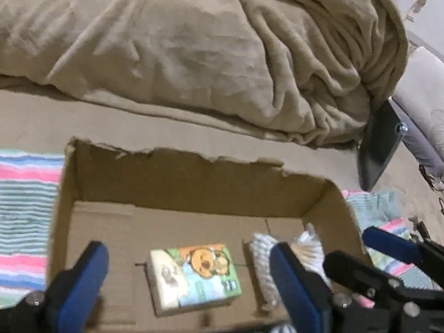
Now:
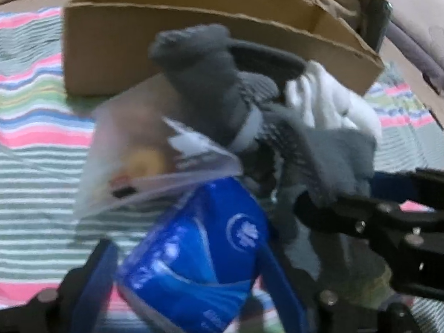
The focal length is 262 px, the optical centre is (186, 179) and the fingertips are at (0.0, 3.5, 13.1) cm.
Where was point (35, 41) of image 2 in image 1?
[14, 210]
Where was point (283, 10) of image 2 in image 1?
[291, 194]
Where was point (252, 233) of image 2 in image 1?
out of view
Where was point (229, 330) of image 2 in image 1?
out of view
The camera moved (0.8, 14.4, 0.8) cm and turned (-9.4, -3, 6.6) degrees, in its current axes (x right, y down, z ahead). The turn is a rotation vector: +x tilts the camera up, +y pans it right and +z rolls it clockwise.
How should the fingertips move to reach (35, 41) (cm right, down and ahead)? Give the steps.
Same point in image 1: (14, 210)
Lens distortion: too large to triangulate
Estimated depth ≈ 19.5 cm
Right of the camera ≈ -14.6 cm
Down from the camera ≈ -13.4 cm
Offset = (right, down, depth) - fingertips = (-14.6, -13.4, 19.5) - (0.0, 3.5, 13.1) = (-14.6, -16.9, 6.4) cm
Would the fingertips close on that exact spot? no
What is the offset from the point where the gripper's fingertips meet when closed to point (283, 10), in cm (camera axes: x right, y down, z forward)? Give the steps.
Same point in image 1: (291, 194)
Lens distortion: too large to triangulate
Estimated depth ≈ 22.7 cm
Right of the camera ≈ 10.6 cm
Down from the camera ≈ -18.5 cm
Offset = (right, down, depth) - fingertips = (10.6, -18.5, 22.7) - (0.0, 3.5, 13.1) = (10.6, -22.0, 9.6) cm
Would the fingertips close on that exact spot? no
